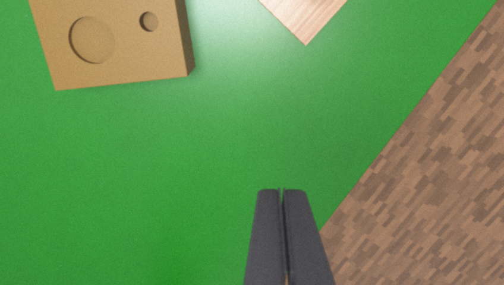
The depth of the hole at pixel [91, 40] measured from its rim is 0.7 cm.
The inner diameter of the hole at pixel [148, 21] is 1.9 cm.
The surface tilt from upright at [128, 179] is 90°.
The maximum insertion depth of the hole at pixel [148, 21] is 1.6 cm.
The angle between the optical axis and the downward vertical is 21°.
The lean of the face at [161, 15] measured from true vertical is 90°.
